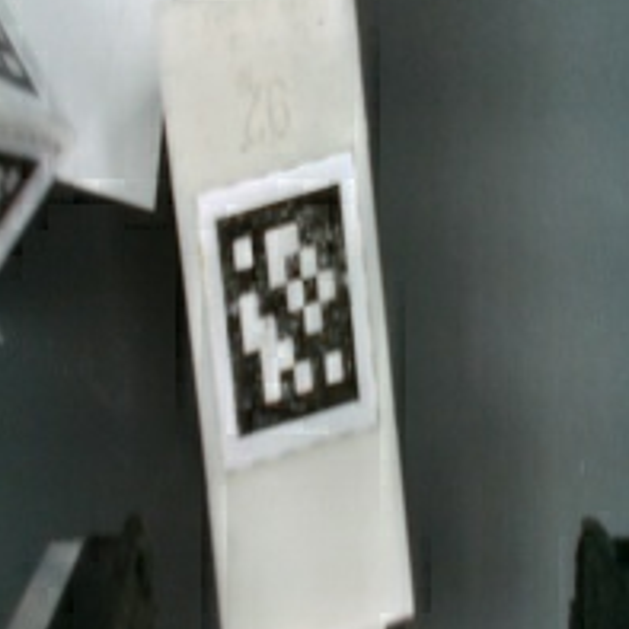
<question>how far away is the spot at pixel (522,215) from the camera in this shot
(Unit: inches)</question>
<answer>4.4</answer>
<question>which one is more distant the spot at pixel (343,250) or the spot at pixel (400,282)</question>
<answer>spot at pixel (400,282)</answer>
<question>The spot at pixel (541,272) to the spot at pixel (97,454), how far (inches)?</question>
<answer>3.9</answer>
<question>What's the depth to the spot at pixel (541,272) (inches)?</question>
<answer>4.4</answer>
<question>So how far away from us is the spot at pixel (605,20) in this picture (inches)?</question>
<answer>4.3</answer>
